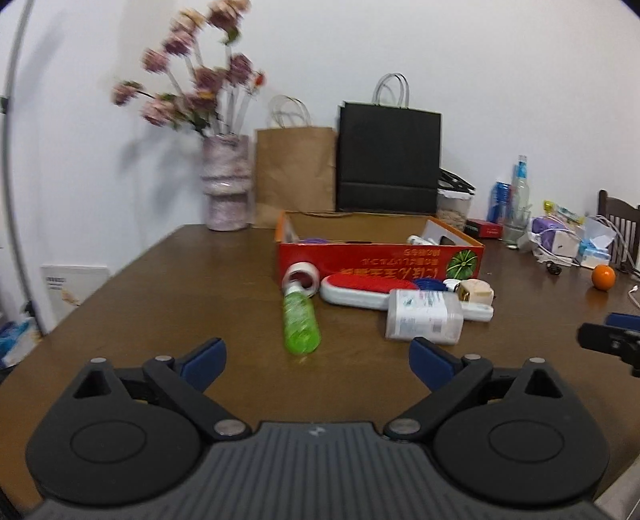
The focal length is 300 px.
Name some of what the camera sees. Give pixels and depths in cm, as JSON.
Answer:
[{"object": "green bottle", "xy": [301, 323], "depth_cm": 29.6}, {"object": "small beige box", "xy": [476, 291], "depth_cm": 36.9}, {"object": "tape roll", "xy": [301, 277], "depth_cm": 40.5}, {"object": "red cardboard box", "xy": [380, 260], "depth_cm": 42.6}, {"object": "black bag", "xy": [388, 156], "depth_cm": 67.4}, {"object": "brown table", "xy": [160, 300], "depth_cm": 38.4}]

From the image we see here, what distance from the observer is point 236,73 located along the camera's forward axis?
519 millimetres

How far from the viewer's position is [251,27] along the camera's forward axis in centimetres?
62.3

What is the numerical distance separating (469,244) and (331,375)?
357 millimetres

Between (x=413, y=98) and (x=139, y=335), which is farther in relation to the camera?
(x=413, y=98)

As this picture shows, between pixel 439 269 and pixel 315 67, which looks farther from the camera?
pixel 315 67

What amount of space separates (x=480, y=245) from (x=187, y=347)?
0.452 metres

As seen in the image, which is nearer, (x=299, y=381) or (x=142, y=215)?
(x=299, y=381)

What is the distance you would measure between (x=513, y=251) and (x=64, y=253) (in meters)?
1.500

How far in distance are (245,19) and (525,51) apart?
2.994 ft

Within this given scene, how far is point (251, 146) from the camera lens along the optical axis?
74.7 cm

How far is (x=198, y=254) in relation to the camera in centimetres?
56.6

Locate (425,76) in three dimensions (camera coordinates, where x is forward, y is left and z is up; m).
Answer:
(0.690, -0.305, 0.544)

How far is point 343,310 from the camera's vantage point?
38.1cm

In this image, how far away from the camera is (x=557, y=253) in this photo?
1.908 feet

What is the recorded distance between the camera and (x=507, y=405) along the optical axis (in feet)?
0.195

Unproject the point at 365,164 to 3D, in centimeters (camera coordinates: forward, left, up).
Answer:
(68.1, -11.0, 24.5)

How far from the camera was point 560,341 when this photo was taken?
296 mm
